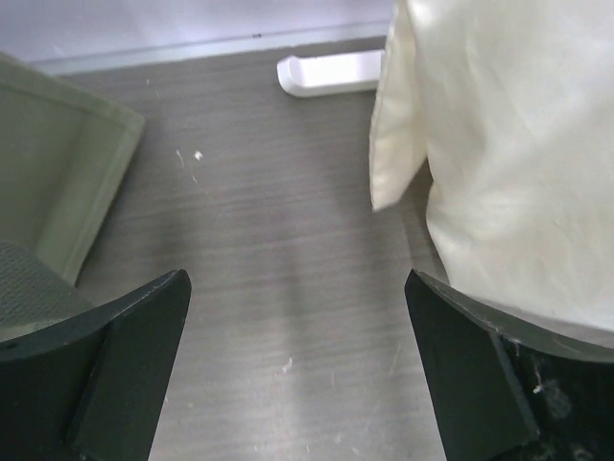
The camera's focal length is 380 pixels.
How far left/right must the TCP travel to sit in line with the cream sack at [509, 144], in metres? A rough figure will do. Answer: 0.09 m to the right
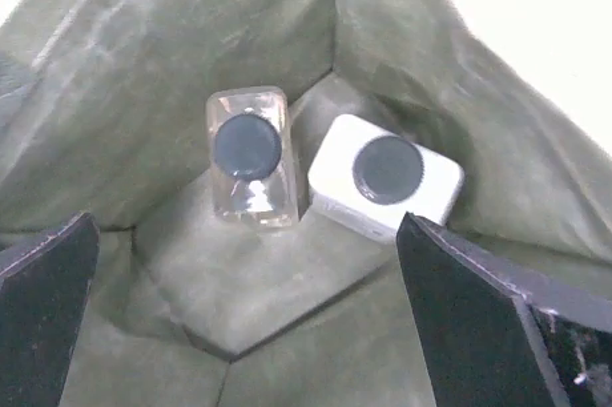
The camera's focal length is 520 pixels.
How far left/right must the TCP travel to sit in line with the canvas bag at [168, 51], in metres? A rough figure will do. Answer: 0.04 m to the left
